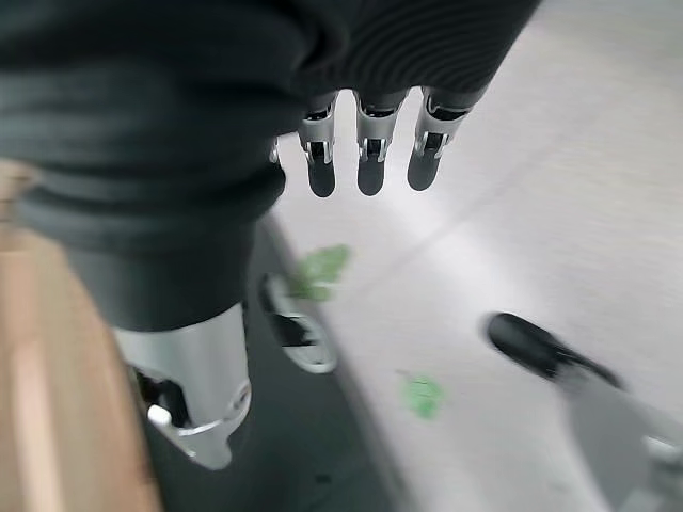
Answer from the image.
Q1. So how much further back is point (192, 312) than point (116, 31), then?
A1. ~3.0 cm

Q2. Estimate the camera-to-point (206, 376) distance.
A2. ~7.8 cm

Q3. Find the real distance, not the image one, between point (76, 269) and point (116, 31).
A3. ~4.2 cm

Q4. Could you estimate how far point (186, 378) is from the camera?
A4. ~7.6 cm

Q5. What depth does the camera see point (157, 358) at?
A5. ~7.2 cm

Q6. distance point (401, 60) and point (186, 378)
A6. ~8.3 cm

